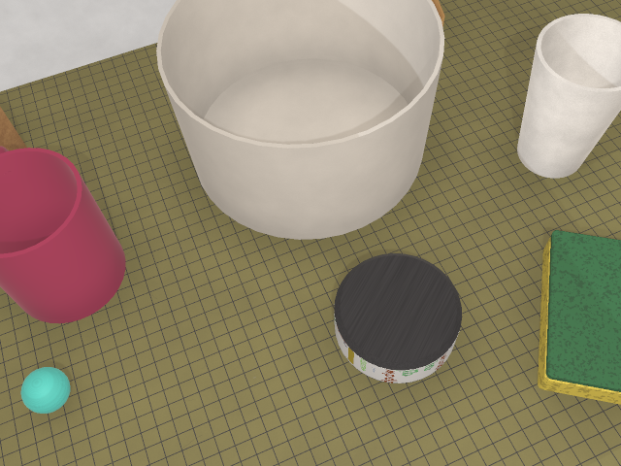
Question: In this picture, how far from the camera is the ball at (46, 390)?
Answer: 0.419 m

Question: In this picture, how far from the camera is the mug at (24, 216)?
Answer: 0.482 m

Question: In this picture, how far from the camera is the point at (547, 103)?
Answer: 0.454 m

Question: In this picture, how far from the camera is the point at (32, 331)?
Answer: 0.472 m

Question: In this picture, how far from the camera is the point at (586, 114)?
Answer: 0.443 m

Question: In this picture, how far from the camera is the can at (397, 317)?
Answer: 0.426 m

Question: How far does the point at (466, 250) lie from the point of view of this shot?
Answer: 0.490 m

